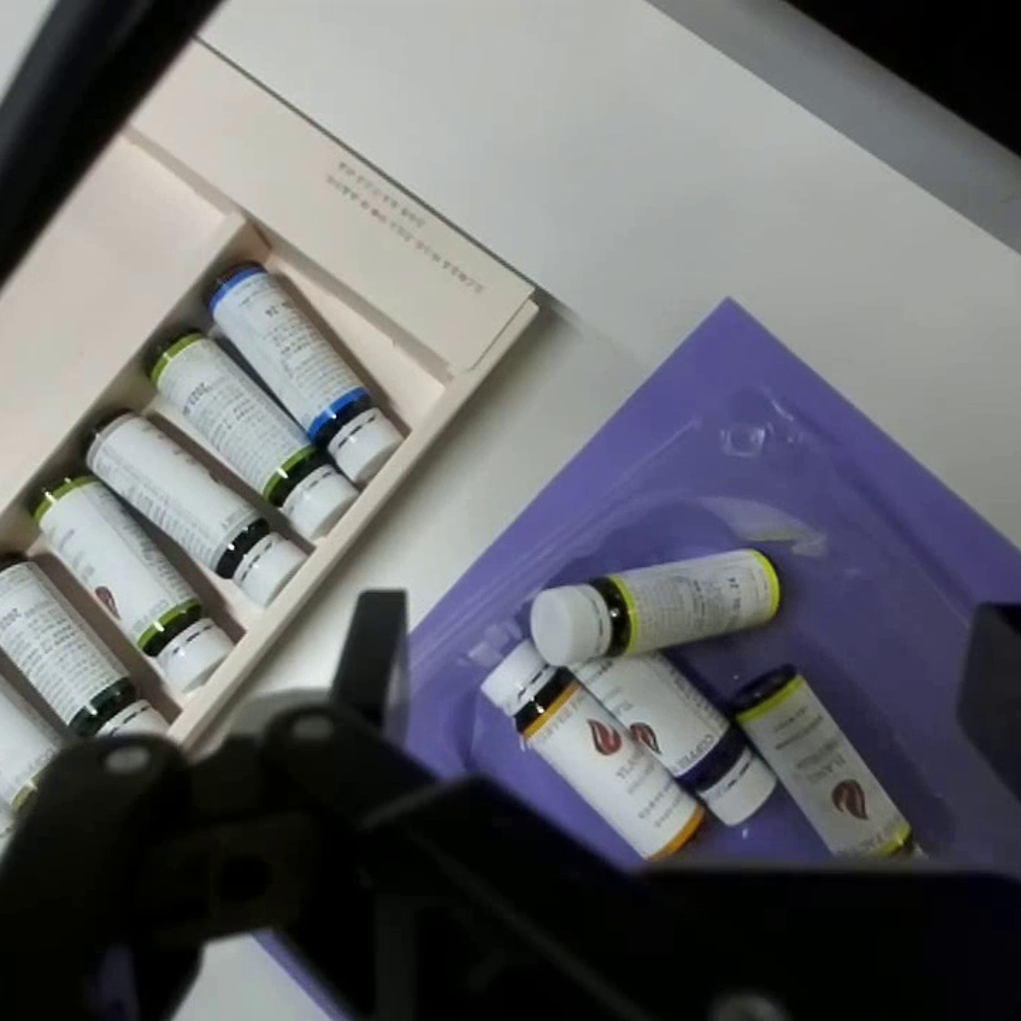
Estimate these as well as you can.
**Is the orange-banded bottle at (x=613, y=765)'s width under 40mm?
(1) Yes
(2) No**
(1)

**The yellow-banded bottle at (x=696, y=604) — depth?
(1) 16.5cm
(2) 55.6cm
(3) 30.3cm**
(3)

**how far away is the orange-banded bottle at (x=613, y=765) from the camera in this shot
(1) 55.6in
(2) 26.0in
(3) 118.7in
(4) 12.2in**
(4)

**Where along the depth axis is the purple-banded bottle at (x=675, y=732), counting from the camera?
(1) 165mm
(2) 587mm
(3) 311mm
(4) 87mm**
(3)

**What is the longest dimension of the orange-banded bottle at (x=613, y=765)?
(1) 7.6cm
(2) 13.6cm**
(1)

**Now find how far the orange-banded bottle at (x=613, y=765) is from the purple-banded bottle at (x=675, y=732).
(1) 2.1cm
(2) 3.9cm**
(1)

